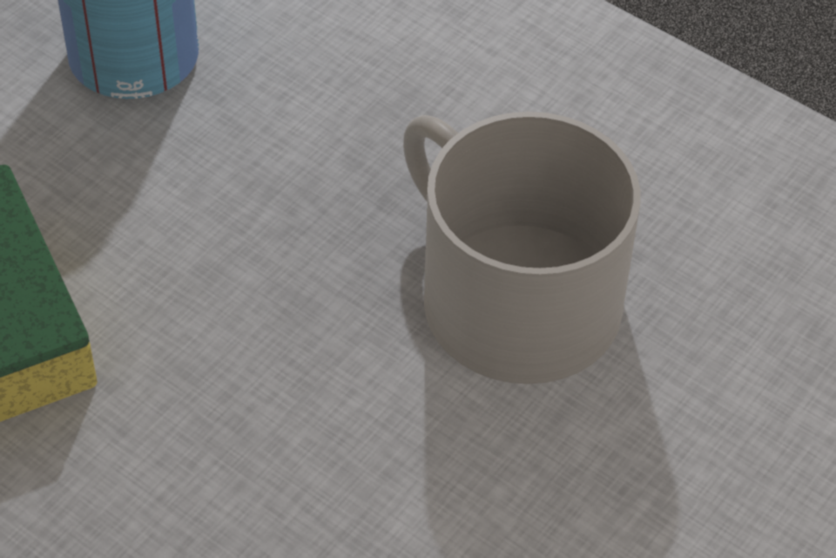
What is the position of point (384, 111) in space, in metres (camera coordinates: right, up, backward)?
(-0.017, 0.083, -0.973)

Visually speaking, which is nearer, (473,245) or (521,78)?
(473,245)

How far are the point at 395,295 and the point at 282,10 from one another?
0.637ft

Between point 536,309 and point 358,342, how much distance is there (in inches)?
3.79

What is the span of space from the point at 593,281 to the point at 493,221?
0.103 m

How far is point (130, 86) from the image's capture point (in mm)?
960

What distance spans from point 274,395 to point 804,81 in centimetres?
152.0

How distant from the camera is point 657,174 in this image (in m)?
0.950

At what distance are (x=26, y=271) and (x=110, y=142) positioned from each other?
0.118m

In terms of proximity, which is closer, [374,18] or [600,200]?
[600,200]

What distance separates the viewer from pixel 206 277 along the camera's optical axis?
0.907 meters

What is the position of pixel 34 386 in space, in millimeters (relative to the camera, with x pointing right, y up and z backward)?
(-165, -46, -846)

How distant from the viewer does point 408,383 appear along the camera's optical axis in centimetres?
87.2

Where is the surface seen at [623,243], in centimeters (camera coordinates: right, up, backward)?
(8.6, 1.5, -82.6)

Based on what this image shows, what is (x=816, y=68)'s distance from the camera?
2.285 metres

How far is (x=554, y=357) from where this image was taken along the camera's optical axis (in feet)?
2.819

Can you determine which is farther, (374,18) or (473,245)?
(374,18)

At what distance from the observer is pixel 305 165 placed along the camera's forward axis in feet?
3.117

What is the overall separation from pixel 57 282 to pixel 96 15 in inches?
5.60

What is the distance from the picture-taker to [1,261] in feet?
2.831

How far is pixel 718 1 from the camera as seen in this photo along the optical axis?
7.713 feet
